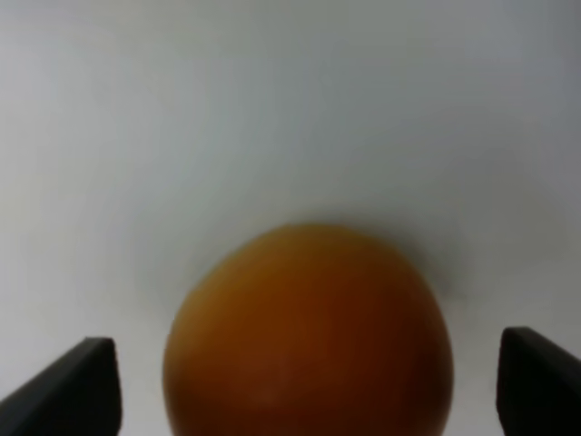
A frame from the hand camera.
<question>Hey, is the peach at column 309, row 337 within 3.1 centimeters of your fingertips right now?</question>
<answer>yes</answer>
